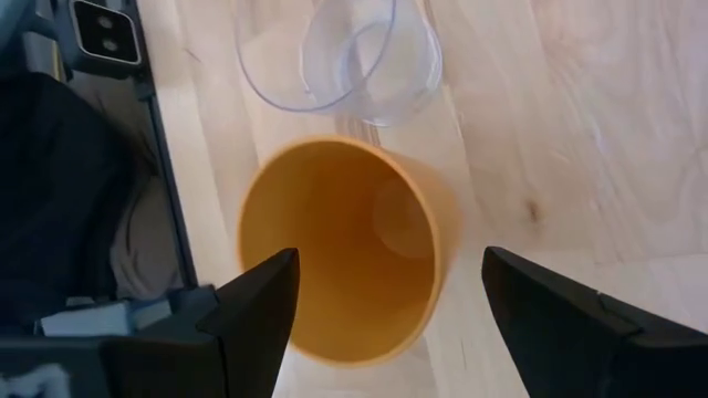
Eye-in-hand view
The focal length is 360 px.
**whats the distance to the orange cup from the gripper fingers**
About 3.1in.

